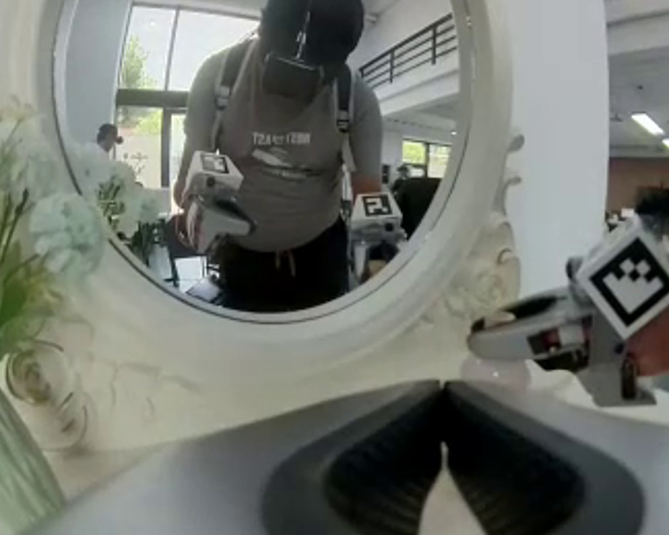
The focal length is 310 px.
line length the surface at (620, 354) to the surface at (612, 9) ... 129.1 inches
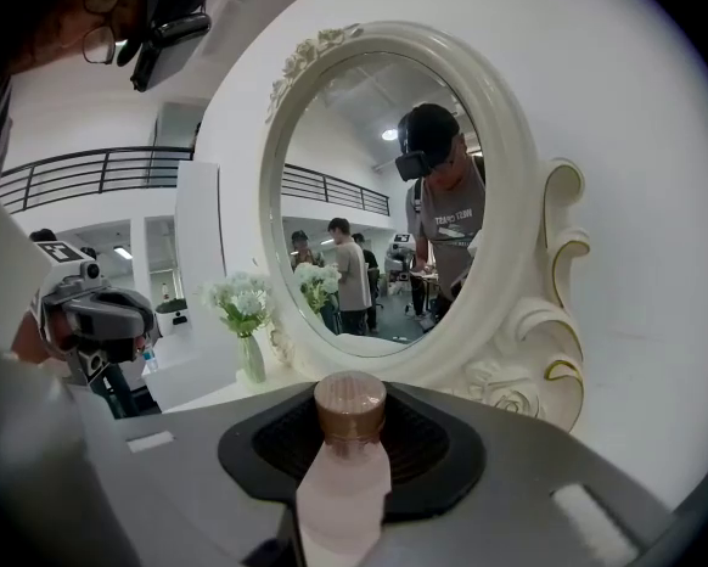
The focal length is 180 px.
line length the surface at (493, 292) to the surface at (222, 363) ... 53.5 inches
